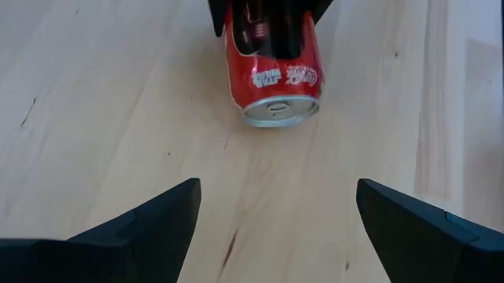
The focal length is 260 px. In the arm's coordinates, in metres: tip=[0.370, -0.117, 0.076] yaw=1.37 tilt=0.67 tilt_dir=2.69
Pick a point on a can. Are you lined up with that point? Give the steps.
Can: pixel (276, 77)
Where the gripper would land if lowered straight down: (247, 202)
Error right in the picture ≈ 0.008 m
Error up in the picture ≈ 0.070 m
Picture right, in the arm's axes = (cos(yaw), sin(yaw)) = (cos(1.37), sin(1.37)) = (0.199, 0.980)
Picture up, in the arm's axes = (-sin(yaw), cos(yaw)) = (-0.980, 0.199)
Move = error right · picture right + error up · picture up = 0.008 · (0.199, 0.980) + 0.070 · (-0.980, 0.199) = (-0.067, 0.022) m
Goal = tip + move = (0.370, -0.117) + (-0.067, 0.022) = (0.303, -0.095) m
Distance to move = √((-0.067)² + 0.022²) = 0.071 m
Lined up (within 0.02 m)? 0.071 ≥ 0.02, so no
